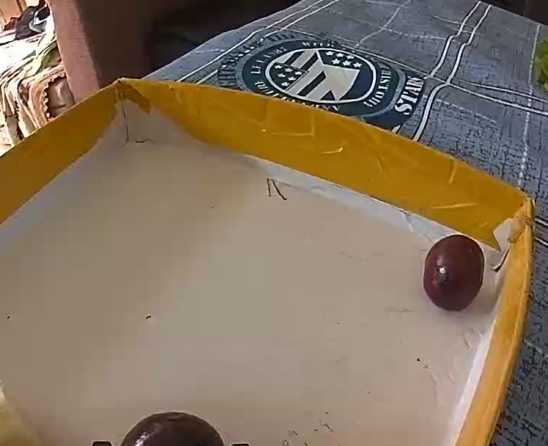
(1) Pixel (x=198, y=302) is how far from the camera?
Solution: About 173mm.
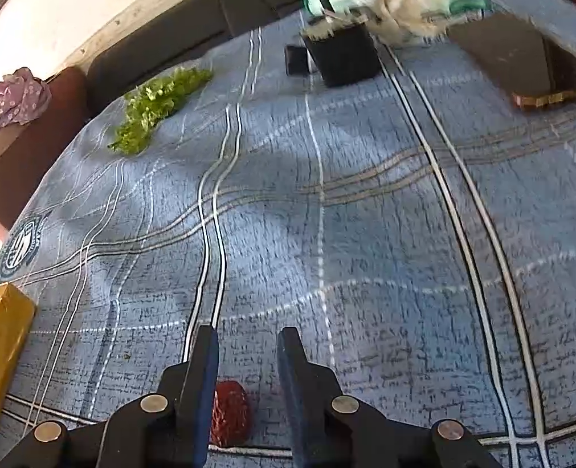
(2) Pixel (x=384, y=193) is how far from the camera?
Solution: About 185mm.
